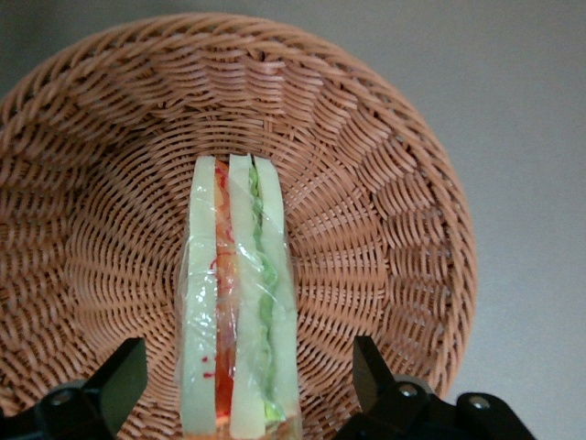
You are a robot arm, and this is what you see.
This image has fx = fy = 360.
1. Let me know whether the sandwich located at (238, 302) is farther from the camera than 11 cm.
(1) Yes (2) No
(1) Yes
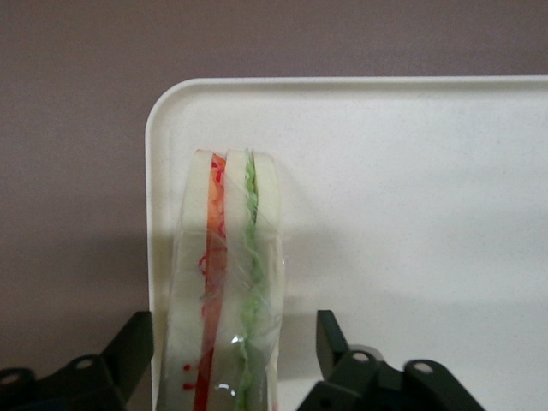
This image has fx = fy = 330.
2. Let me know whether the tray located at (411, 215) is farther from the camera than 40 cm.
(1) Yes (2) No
(2) No
